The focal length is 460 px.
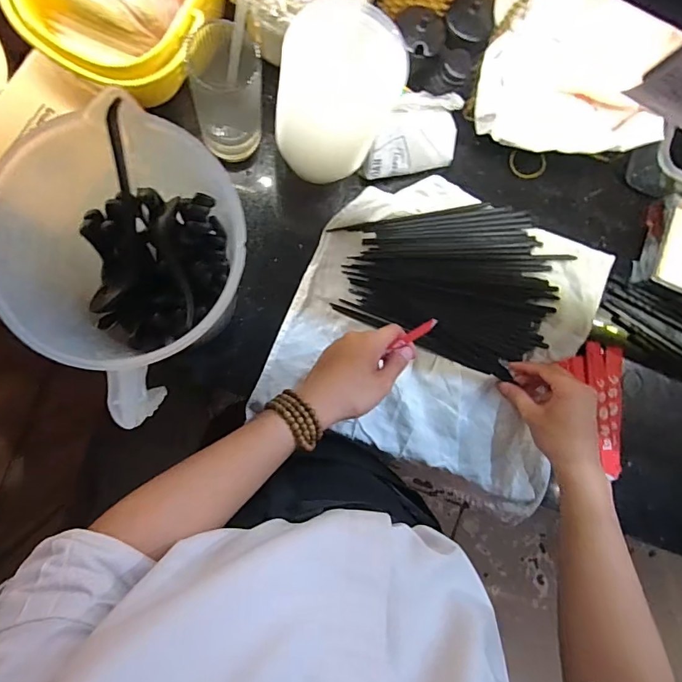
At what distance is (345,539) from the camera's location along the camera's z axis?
327 mm

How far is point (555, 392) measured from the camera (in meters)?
0.538

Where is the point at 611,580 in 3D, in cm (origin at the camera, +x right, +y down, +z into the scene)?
(25.4, 22.6, 44.4)

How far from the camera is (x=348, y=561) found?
311mm

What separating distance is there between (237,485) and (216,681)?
0.180m

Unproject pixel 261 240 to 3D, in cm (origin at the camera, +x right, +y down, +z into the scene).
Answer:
(-9.6, -12.1, 55.4)

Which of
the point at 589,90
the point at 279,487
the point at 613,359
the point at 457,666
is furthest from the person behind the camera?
the point at 613,359

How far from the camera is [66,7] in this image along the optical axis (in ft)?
1.474

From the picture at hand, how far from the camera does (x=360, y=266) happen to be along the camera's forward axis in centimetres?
57.7

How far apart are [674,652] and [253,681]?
2.088m

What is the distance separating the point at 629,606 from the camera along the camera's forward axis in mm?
428

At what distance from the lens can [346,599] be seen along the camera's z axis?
0.941ft

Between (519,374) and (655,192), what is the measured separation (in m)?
0.317

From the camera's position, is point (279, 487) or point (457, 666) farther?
point (279, 487)

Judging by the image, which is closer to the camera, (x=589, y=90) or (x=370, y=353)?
(x=370, y=353)

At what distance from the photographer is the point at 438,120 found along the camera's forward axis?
0.547m

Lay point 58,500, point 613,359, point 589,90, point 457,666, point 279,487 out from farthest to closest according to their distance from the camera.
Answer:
point 58,500
point 613,359
point 589,90
point 279,487
point 457,666

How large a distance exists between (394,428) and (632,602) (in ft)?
0.911

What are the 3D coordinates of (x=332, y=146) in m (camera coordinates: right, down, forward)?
(-0.010, -0.201, 0.481)

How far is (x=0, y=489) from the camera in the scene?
2.635 feet

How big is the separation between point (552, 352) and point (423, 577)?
37.8 cm

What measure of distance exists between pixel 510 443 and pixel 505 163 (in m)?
0.367
